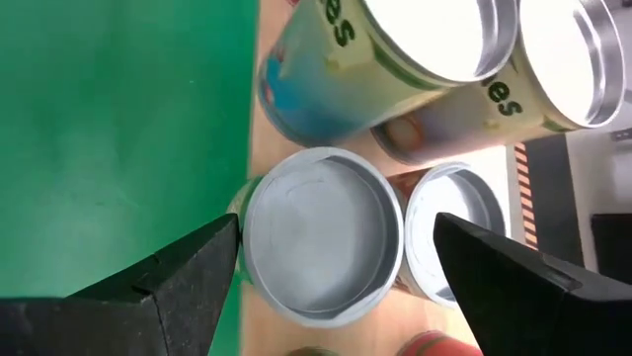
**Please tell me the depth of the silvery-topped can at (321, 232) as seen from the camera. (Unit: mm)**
The depth is 108 millimetres.

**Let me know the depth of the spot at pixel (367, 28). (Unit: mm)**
That's 82 millimetres.

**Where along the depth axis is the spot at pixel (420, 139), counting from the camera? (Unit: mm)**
It's about 169 millimetres away.

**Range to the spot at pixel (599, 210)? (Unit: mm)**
Looks like 2067 millimetres.

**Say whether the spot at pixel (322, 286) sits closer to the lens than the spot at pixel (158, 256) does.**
No

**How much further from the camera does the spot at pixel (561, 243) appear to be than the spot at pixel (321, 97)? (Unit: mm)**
1762 millimetres farther.

